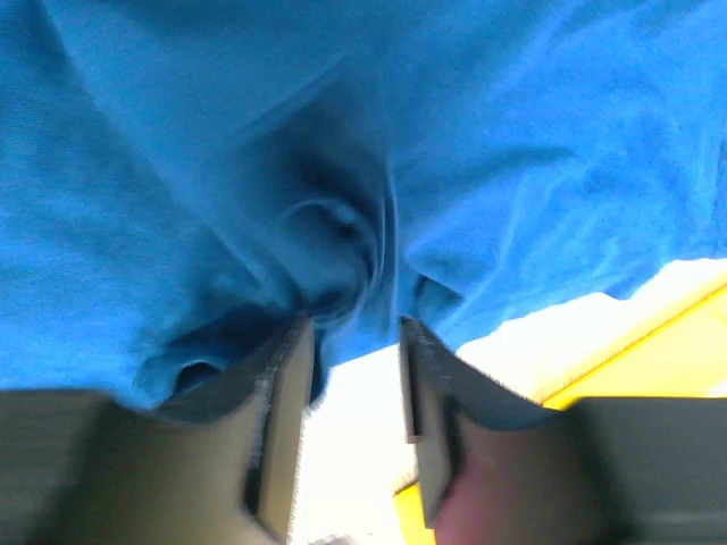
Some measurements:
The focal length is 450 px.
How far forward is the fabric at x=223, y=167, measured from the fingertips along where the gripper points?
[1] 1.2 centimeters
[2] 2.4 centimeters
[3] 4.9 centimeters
2
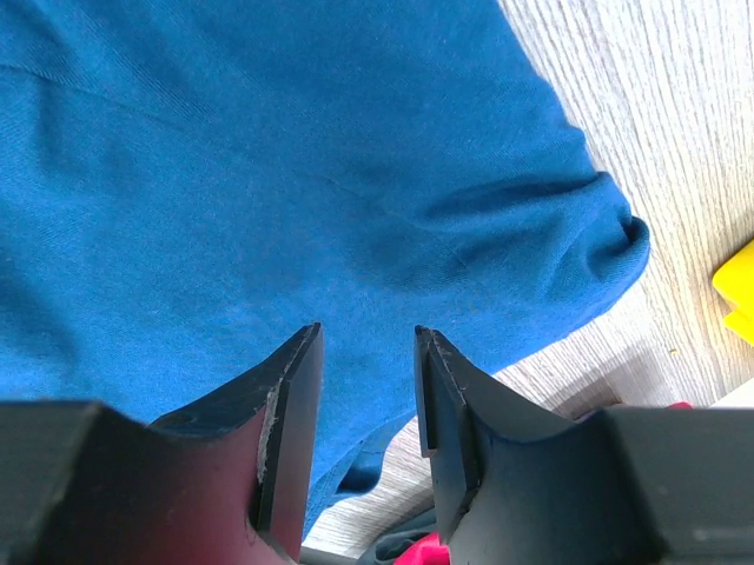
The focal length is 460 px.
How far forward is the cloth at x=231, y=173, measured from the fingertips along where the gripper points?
2.4 centimeters.
